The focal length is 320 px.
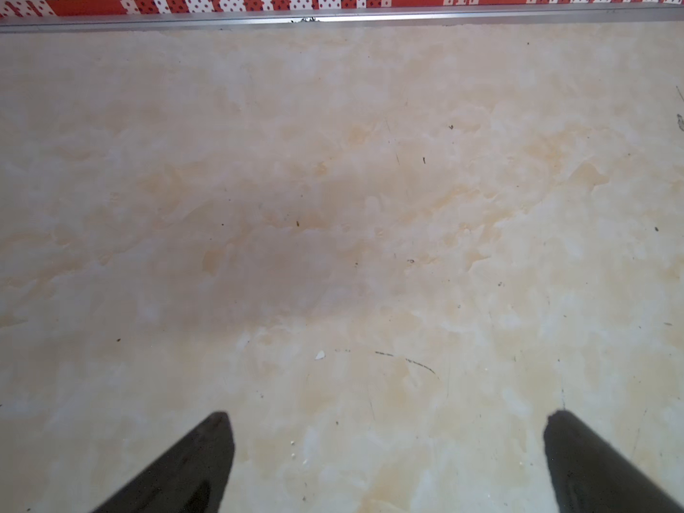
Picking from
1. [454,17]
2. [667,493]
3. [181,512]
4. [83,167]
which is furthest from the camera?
[454,17]

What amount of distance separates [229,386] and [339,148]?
204 millimetres

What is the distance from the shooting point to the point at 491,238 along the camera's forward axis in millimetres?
272

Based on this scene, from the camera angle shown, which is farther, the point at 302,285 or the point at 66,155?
the point at 66,155

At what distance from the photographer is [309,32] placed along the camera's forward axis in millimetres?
351

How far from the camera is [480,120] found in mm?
310

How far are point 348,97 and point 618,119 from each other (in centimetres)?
29.0

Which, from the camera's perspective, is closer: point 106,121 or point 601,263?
point 601,263

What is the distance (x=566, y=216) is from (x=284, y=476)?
0.994 feet

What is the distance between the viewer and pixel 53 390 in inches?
9.99

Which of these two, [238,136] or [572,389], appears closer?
[572,389]

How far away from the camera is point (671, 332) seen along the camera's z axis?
239 millimetres

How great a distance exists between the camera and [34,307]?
0.272 m

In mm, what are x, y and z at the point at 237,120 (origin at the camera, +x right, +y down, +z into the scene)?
(-94, -119, 318)

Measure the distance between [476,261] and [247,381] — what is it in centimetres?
19.9

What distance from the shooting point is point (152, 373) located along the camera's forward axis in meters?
0.254

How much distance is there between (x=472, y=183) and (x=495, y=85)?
12.0cm

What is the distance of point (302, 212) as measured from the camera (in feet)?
0.942

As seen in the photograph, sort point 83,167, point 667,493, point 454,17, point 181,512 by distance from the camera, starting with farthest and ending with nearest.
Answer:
point 454,17, point 83,167, point 667,493, point 181,512

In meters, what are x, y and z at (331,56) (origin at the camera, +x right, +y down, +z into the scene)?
(-0.008, -0.196, 0.340)

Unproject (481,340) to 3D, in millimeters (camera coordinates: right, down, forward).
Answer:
(112, 62, 247)

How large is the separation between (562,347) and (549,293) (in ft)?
0.138

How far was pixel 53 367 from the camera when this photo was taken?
25.9cm
